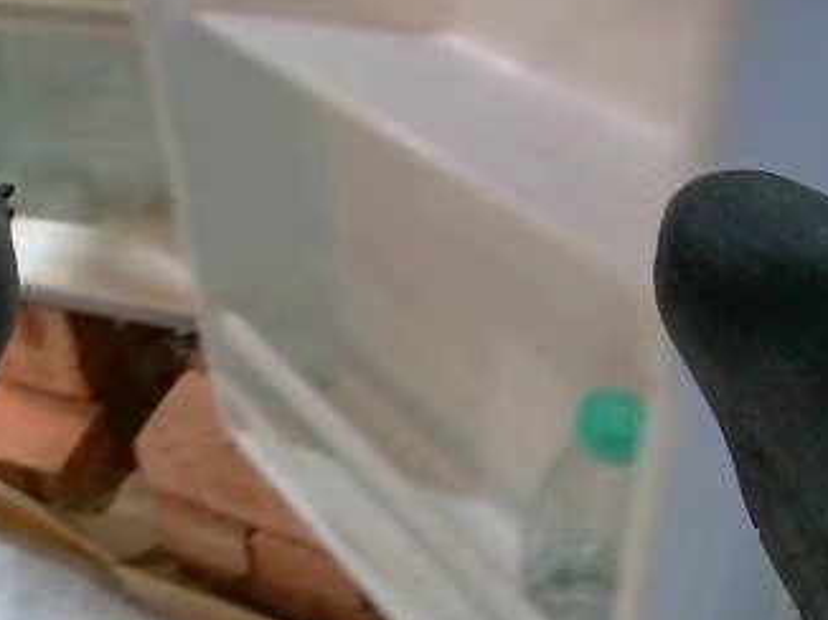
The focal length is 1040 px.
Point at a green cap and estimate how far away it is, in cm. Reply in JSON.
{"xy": [608, 415], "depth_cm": 43.8}
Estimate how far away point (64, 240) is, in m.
0.995
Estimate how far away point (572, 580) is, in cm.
51.6
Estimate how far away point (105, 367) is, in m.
1.061
